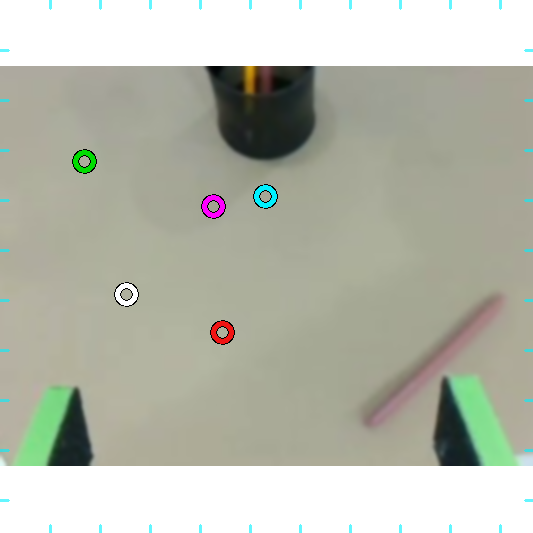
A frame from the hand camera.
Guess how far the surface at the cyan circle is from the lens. around 52.2cm
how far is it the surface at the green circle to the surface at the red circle around 19.0cm
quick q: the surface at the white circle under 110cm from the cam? yes
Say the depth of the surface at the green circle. around 54.0cm
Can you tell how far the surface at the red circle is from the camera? around 48.9cm
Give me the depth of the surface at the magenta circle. around 52.2cm
